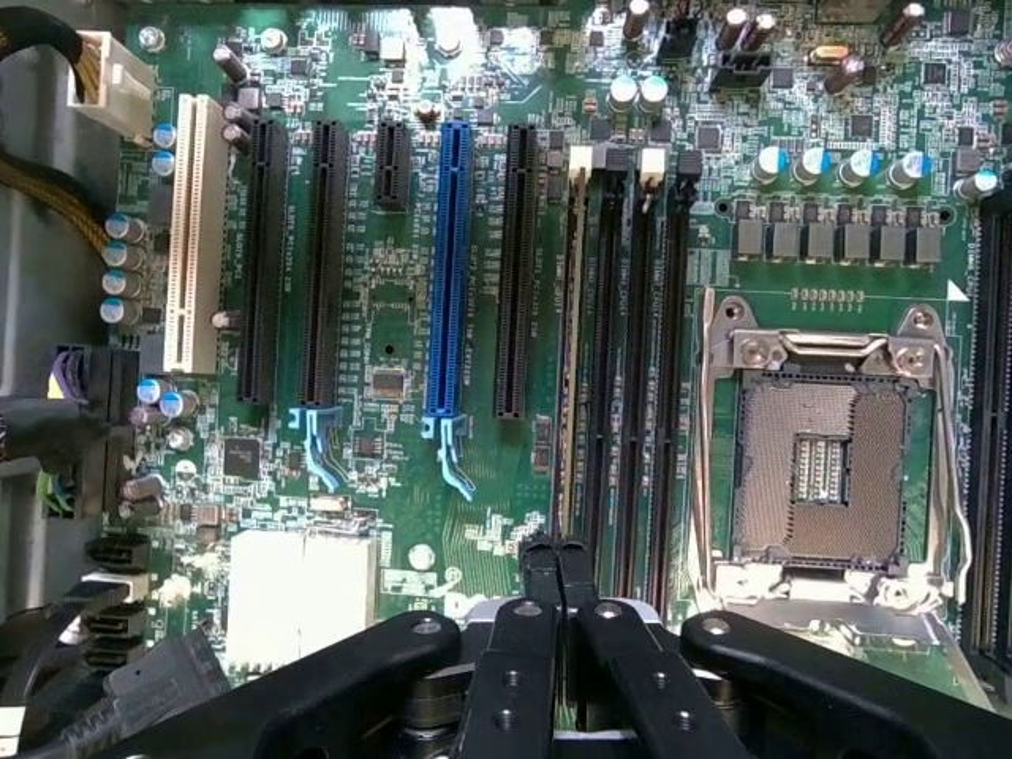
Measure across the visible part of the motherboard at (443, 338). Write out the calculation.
Actual size ≈ 27.4 cm
Edges: (113, 331), (993, 351)
Apparent size = √((993 − 113)² + (351 − 331)²) = 880 px
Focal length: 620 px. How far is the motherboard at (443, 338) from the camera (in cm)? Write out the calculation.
Distance from the camera = focal length × actual size ÷ apparent size = 620 × 27.4 ÷ 880 = 19.3 cm
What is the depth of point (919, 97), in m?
0.187
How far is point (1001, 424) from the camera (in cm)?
18.2
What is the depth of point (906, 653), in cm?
18.0
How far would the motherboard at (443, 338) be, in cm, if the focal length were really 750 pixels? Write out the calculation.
Distance from the camera = focal length × actual size ÷ apparent size = 750 × 27.4 ÷ 880 = 23.4 cm
